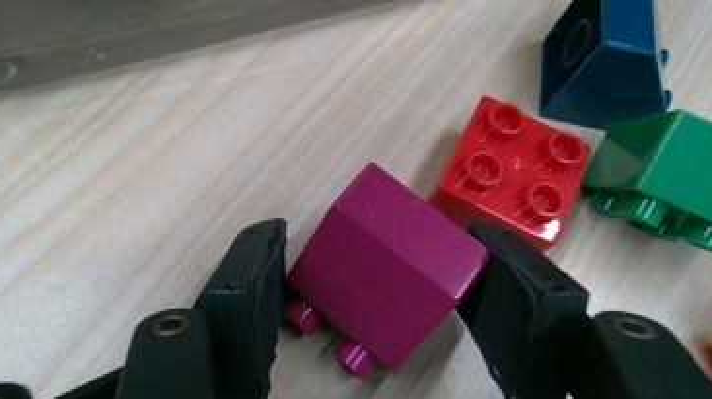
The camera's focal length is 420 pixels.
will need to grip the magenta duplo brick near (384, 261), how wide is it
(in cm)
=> roughly 2.9 cm
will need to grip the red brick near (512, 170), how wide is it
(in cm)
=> roughly 3.1 cm
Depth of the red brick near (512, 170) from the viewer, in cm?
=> roughly 10.6 cm
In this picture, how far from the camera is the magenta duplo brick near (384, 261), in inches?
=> roughly 3.2 in
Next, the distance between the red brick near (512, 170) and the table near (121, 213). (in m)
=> roughly 0.104 m
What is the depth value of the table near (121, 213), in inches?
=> roughly 4.5 in
